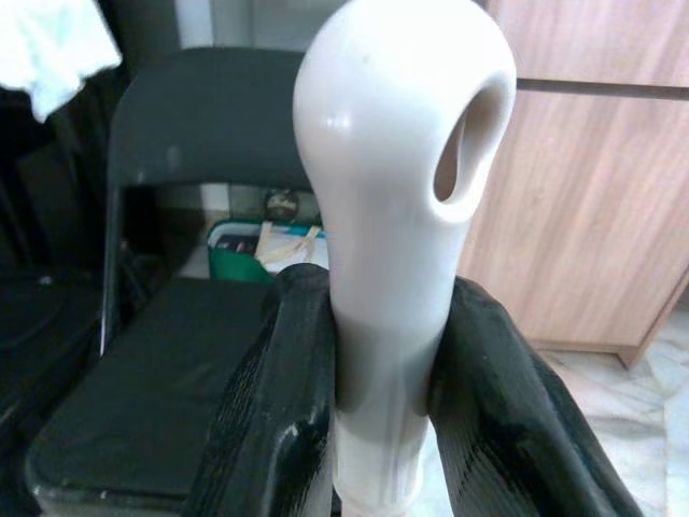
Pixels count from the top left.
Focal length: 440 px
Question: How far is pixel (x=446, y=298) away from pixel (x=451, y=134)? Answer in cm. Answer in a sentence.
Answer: Pixel (x=451, y=134) lies at a distance from pixel (x=446, y=298) of about 2.5 centimetres.

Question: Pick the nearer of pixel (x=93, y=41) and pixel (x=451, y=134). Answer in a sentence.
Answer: In this photo, of pixel (x=93, y=41) and pixel (x=451, y=134), the one closer to the camera is pixel (x=451, y=134).

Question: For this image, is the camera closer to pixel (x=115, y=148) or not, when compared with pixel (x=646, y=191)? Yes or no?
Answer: yes

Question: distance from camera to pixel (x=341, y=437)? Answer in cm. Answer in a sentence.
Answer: In camera coordinates, pixel (x=341, y=437) has a depth of 9.2 centimetres.

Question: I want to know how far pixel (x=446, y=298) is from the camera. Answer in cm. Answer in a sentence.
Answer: The distance between the camera and pixel (x=446, y=298) comes out to 7.1 centimetres.

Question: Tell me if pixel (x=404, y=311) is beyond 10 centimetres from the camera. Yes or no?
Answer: no

